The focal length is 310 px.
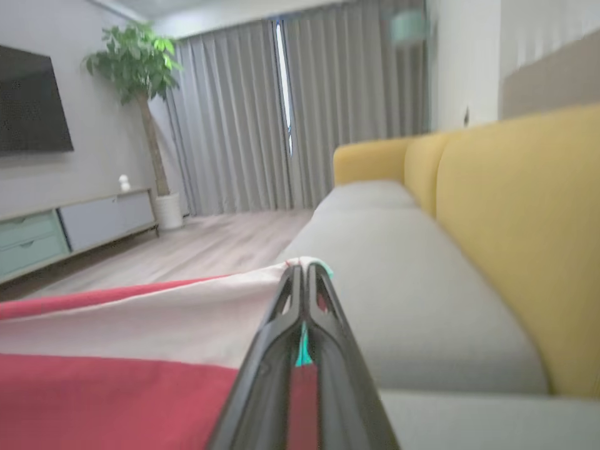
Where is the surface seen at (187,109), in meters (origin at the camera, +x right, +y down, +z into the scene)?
(-1.337, -1.377, 3.779)

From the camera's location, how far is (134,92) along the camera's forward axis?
313.1 cm

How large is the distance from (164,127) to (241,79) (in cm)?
108.9

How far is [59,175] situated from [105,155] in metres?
0.526

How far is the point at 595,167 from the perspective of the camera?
15.72 inches

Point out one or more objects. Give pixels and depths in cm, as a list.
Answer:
- yellow backrest (575, 237): 42.1 cm

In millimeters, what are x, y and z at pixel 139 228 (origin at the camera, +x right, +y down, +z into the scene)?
(-1444, 33, 2764)

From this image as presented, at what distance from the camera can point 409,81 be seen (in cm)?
324.8

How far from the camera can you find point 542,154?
533 millimetres

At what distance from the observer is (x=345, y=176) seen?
2731 millimetres

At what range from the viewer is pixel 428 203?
1509 millimetres

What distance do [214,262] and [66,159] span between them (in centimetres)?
159.5

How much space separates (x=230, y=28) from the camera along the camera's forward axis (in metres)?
3.486

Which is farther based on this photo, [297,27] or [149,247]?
[297,27]

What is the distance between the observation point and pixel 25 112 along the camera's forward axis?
213.6cm

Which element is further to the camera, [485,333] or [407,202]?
[407,202]

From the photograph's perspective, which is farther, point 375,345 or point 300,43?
point 300,43

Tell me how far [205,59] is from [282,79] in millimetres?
921
